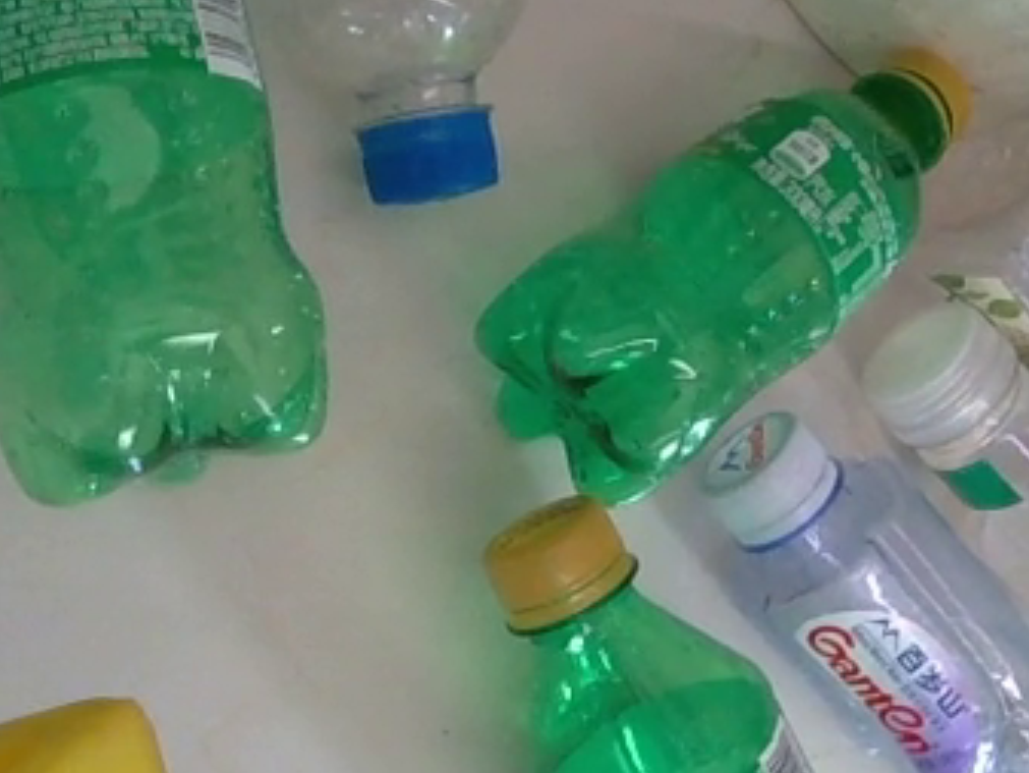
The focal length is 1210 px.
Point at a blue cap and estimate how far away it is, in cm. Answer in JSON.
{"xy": [441, 154], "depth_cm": 26.5}
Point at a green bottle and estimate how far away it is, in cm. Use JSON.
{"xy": [151, 337], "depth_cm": 20.2}
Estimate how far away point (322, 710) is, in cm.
26.7
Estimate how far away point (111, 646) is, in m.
0.25
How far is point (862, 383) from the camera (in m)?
0.35
